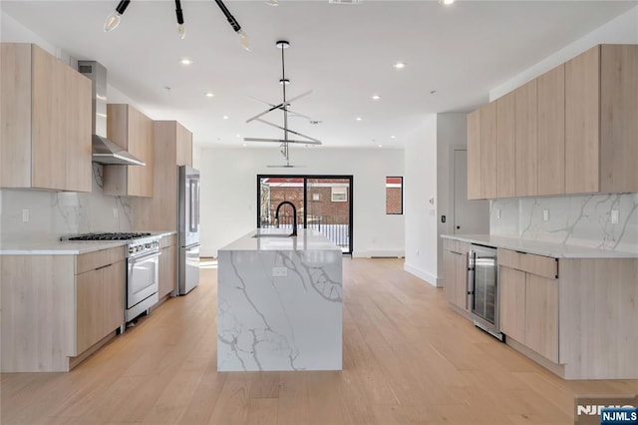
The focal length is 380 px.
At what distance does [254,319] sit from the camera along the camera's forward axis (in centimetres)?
293

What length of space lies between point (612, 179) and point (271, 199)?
25.1ft

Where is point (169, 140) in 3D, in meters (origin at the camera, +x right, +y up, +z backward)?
(-2.12, 1.03, -5.43)

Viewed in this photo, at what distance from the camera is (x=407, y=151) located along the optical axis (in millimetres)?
7836

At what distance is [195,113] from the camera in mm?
6121

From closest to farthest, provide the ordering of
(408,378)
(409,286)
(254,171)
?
(408,378) → (409,286) → (254,171)

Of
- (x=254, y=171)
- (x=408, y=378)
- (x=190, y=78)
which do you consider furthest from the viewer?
(x=254, y=171)

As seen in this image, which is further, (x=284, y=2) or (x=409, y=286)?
(x=409, y=286)

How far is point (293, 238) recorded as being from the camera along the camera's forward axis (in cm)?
383

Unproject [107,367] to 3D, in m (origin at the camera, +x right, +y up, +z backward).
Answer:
(-1.66, -1.22, -2.99)

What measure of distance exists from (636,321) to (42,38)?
547 cm

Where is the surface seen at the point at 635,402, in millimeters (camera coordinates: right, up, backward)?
(2036, -1222, -2453)

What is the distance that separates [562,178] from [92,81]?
15.1 feet

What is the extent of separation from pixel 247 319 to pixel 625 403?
2.59 metres

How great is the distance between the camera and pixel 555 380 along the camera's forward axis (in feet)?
9.09

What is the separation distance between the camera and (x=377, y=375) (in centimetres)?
283

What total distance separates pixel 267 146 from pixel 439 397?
25.0 feet

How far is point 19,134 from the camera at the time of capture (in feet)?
9.61

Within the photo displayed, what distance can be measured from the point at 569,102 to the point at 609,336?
180cm

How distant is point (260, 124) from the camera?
6.82 m

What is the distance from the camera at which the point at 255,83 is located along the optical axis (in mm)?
4629

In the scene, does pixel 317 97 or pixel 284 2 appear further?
pixel 317 97
